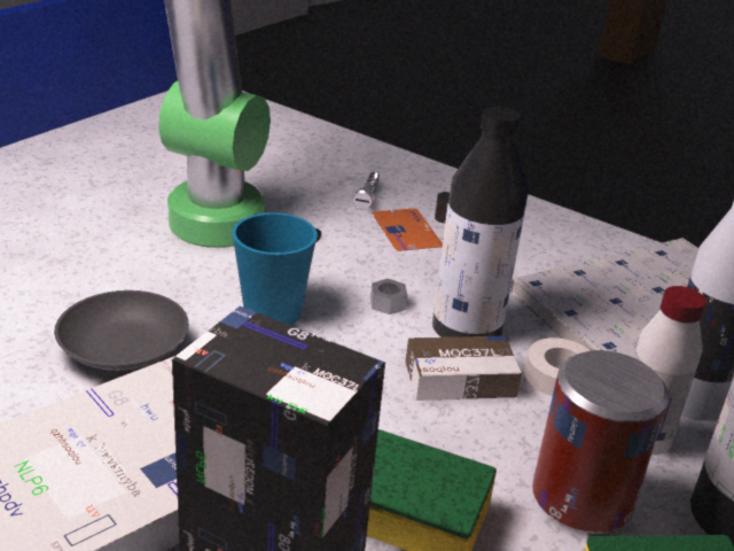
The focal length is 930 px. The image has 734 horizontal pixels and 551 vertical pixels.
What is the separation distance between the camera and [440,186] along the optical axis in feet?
3.607

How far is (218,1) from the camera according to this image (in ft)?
2.657

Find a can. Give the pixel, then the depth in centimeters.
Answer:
(599,440), 60.4 centimeters

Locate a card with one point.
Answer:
[407, 230]

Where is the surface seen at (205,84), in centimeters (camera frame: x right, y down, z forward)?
(-14.7, -17.4, 85.6)

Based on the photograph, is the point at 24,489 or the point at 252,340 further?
the point at 24,489

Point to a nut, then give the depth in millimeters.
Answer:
(388, 296), 858 millimeters

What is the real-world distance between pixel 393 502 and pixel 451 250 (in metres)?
0.253

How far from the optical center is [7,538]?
0.567 m

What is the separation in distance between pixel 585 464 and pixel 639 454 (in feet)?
0.117

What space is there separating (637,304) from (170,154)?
1.869ft

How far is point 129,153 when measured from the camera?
111.0 cm

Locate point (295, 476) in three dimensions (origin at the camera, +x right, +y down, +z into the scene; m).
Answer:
(-0.037, 0.103, 0.481)

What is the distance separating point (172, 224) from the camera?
0.947 meters

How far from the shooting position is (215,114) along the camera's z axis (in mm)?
879

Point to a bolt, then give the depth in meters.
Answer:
(366, 193), 1.023 meters

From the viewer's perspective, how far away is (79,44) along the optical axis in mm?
1134

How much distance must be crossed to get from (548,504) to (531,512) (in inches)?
0.66

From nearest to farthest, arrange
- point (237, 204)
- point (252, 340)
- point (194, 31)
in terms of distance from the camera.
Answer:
point (252, 340) < point (194, 31) < point (237, 204)

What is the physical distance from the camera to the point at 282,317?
825 millimetres

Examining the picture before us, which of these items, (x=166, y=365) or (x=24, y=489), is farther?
(x=166, y=365)
